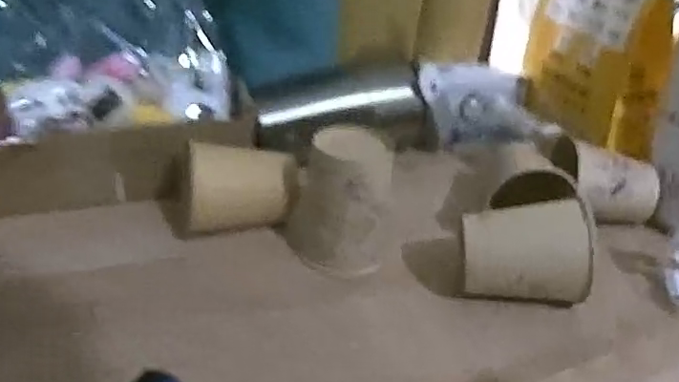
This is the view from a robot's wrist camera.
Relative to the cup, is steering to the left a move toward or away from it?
Away from.
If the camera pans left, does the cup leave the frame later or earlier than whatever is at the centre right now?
Earlier.
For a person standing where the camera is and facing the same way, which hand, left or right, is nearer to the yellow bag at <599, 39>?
Right.
